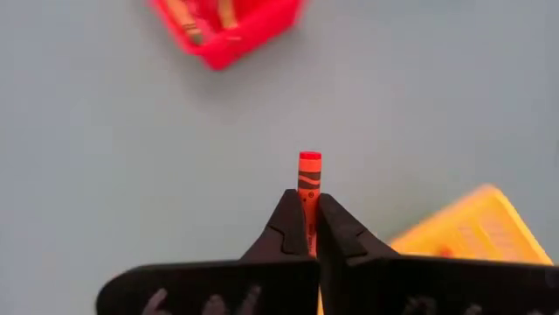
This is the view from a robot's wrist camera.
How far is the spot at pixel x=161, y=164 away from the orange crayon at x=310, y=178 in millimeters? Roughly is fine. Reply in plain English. A straight line from the spot at pixel x=161, y=164 to the orange crayon at x=310, y=178 would be 179 mm long.
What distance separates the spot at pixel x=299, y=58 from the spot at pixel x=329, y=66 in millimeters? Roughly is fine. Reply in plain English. In the real scene, the spot at pixel x=299, y=58 and the spot at pixel x=329, y=66 are separated by 28 mm, point to point.
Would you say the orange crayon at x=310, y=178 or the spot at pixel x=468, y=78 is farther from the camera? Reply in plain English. Between the spot at pixel x=468, y=78 and the orange crayon at x=310, y=178, the one that lies farther from the camera is the spot at pixel x=468, y=78.
